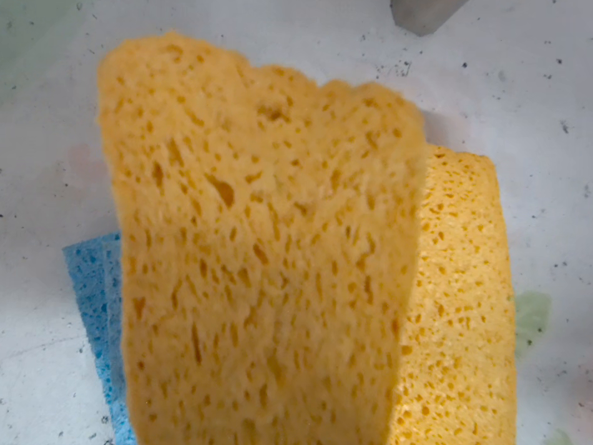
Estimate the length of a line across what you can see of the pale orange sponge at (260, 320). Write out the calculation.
Actual size ≈ 4.8 cm
Edge pixels: (122, 320), (403, 320)
Size in the image = 403 - 122 = 281 px
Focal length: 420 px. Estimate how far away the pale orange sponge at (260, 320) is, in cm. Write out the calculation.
Distance from the camera = focal length * actual size / size in the image = 420 * 4.8 / 281 = 7.2 cm
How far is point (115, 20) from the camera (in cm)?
17.5
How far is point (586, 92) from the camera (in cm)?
20.9
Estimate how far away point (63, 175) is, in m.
0.168
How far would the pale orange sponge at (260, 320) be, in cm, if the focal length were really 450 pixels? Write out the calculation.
Distance from the camera = focal length * actual size / size in the image = 450 * 4.8 / 281 = 7.7 cm
